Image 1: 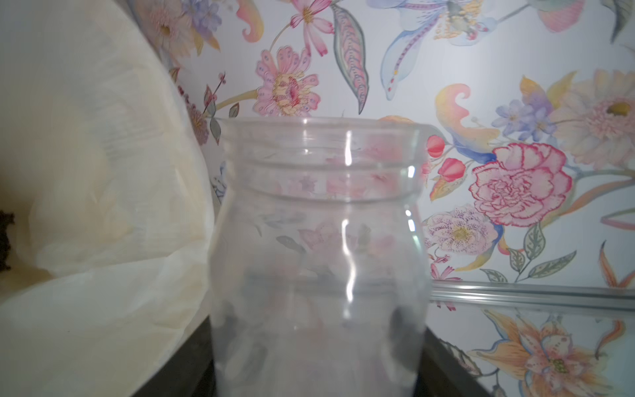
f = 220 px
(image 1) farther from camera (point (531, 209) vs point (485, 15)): point (531, 209)
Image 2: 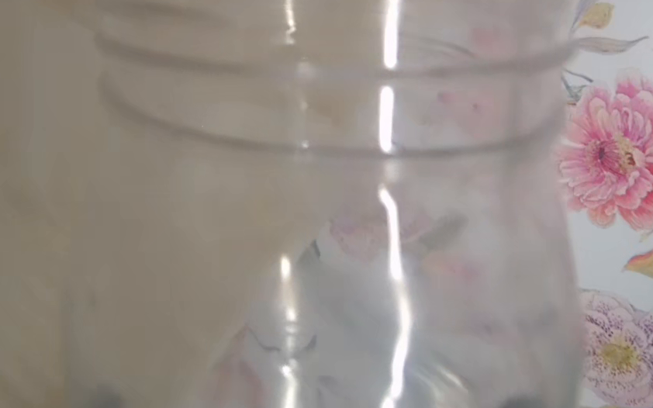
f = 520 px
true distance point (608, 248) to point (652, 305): 0.066 meters
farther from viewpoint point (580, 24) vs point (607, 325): point (607, 325)
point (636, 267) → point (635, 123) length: 0.137 meters
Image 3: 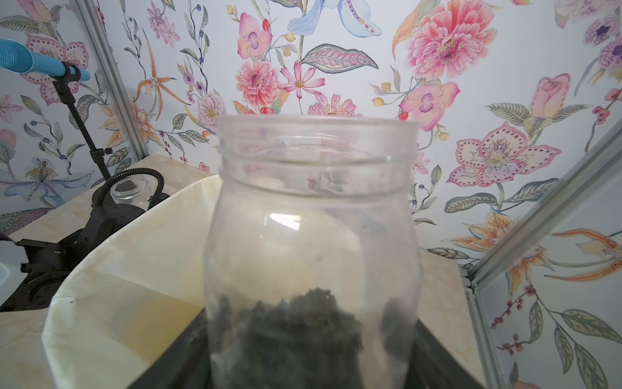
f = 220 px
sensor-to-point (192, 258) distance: 0.320 meters
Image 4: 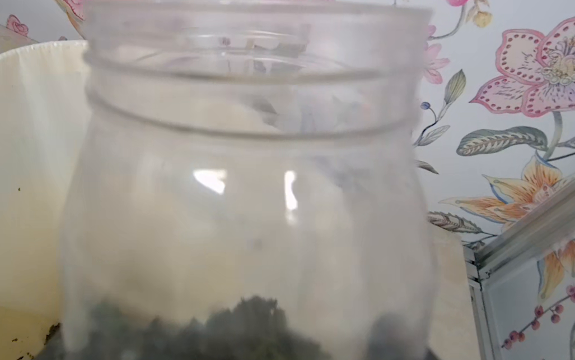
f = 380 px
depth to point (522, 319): 0.658 meters
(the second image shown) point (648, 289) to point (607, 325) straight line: 0.058 meters
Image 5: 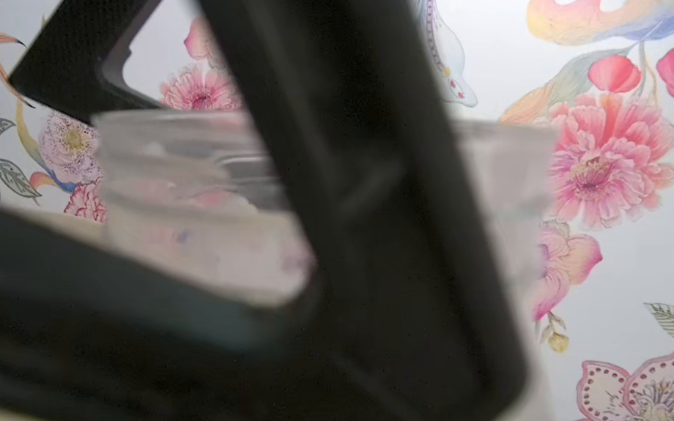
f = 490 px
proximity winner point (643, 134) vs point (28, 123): point (643, 134)
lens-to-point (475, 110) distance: 0.520 meters
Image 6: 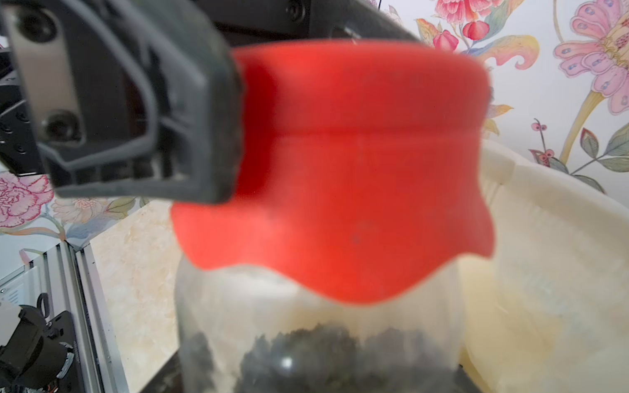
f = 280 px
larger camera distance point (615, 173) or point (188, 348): point (615, 173)
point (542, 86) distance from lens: 0.421 meters
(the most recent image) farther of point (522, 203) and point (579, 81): point (579, 81)
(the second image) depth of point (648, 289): 0.508 meters
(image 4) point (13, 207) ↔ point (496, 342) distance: 0.689 meters
